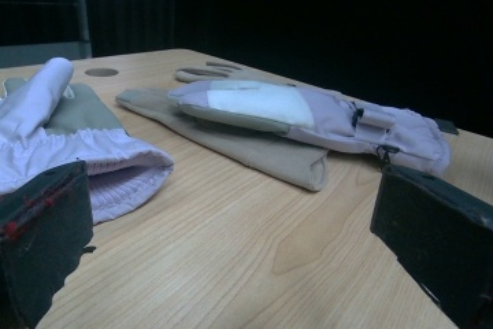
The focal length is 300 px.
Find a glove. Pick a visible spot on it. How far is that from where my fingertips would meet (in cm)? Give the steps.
Where the fingertips would meet: pixel (229, 184), depth ≈ 11.4 cm
Glove: pixel (310, 115), depth ≈ 25.7 cm
Forward = object depth - fingertip depth = 25.7 - 11.4 = 14.3 cm
Right of the fingertips ≈ 8.2 cm
Down from the fingertips ≈ -5.0 cm
Straight-line distance = sqrt(forward^2 + right^2 + down^2) = sqrt(14.3^2 + 8.2^2 + (-5.0)^2) = 17.2 cm
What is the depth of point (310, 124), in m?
0.256
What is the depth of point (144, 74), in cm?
46.5
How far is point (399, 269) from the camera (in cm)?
17.0
